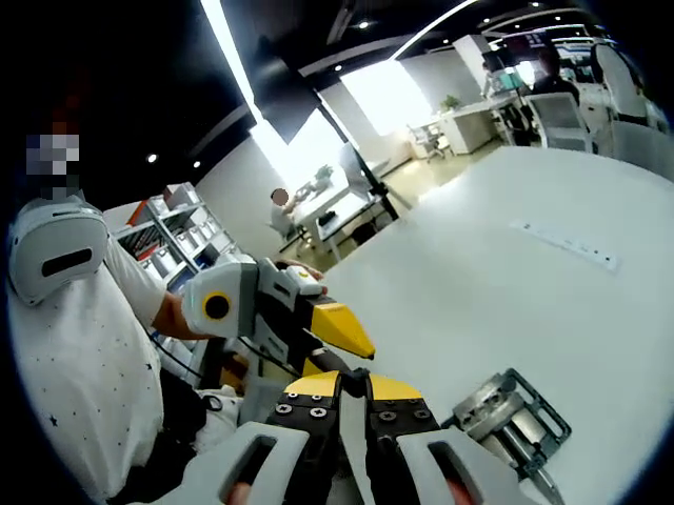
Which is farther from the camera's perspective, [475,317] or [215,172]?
[215,172]

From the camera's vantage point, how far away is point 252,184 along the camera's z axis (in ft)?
12.415

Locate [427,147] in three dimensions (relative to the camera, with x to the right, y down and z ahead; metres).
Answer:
(1.508, -2.302, 3.656)

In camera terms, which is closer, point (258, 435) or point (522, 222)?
point (258, 435)

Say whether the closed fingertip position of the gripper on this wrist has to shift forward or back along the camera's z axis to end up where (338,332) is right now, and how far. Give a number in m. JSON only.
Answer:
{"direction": "forward", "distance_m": 0.019}

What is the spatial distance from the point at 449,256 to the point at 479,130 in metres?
3.803

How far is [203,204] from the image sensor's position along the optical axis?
2594 millimetres

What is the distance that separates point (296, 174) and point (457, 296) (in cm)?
416.8

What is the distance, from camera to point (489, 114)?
2.632 metres

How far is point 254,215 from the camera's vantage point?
13.114 feet

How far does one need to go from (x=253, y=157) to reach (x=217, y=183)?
2.831 ft

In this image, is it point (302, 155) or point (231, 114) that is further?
point (302, 155)

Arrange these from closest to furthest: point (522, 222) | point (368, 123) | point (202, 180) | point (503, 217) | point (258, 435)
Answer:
1. point (258, 435)
2. point (522, 222)
3. point (503, 217)
4. point (202, 180)
5. point (368, 123)

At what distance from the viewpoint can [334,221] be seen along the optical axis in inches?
36.45

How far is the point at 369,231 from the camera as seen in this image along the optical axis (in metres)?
2.379

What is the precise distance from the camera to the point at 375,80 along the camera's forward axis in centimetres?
340.4

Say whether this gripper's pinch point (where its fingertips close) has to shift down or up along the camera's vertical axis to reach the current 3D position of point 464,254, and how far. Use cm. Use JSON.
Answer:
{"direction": "up", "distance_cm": 9.6}

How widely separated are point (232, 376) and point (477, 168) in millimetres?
2100

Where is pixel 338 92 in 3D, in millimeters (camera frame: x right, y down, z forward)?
(-191, -3504, 3443)

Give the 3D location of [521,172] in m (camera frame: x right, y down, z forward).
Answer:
(0.634, -0.351, 0.579)

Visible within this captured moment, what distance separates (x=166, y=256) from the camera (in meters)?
1.463

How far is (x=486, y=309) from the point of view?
350mm

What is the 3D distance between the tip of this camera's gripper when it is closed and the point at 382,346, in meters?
0.331

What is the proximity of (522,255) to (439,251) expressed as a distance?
22.6 centimetres

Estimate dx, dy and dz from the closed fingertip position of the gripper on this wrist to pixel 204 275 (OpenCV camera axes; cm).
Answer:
(-12.7, -5.6, 3.9)

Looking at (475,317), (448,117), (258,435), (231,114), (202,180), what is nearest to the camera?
(258,435)

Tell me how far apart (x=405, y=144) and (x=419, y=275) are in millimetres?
4547
